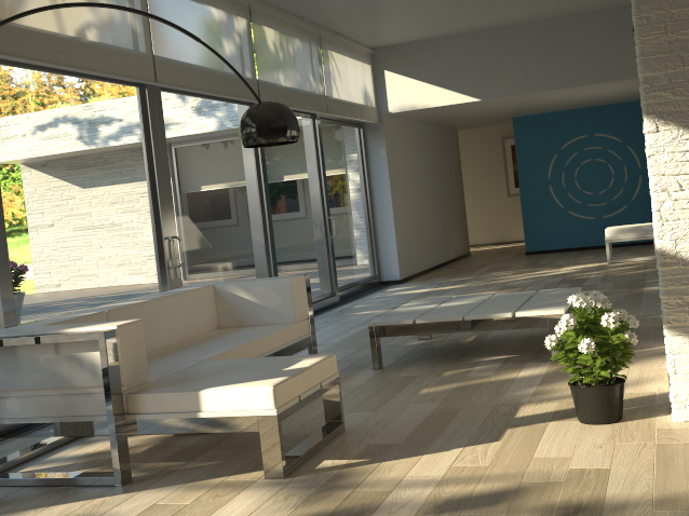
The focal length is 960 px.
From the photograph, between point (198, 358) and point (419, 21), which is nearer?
point (198, 358)

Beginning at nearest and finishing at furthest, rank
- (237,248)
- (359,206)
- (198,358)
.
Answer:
(198,358)
(237,248)
(359,206)

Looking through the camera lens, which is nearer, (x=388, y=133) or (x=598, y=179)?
(x=388, y=133)

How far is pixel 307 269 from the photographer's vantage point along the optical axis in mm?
9875

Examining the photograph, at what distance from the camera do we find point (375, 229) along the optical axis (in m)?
12.4

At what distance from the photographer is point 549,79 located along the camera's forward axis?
11.6 meters

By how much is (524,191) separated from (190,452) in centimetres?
1154

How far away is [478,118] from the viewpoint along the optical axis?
14595 millimetres

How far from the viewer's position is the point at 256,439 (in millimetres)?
4522

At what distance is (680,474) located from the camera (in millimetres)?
3342

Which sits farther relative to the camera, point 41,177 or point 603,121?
point 603,121

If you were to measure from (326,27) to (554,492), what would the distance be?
26.3ft

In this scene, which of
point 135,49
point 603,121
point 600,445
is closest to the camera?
point 600,445

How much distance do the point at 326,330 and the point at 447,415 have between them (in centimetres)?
380

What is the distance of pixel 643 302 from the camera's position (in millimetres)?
7993

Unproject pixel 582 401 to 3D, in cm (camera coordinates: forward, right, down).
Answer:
(414, 102, 61)

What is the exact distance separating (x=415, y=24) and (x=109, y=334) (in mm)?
7774

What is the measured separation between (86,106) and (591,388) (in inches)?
146

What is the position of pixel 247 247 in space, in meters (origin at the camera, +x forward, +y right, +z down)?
(8.31, -0.84, -0.09)

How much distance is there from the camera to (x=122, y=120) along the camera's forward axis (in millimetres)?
6531

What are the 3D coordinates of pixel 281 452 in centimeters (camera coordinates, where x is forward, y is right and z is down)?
(379, -25, 77)

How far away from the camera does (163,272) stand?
22.5 ft

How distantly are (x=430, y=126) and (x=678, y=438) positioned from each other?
37.2 ft
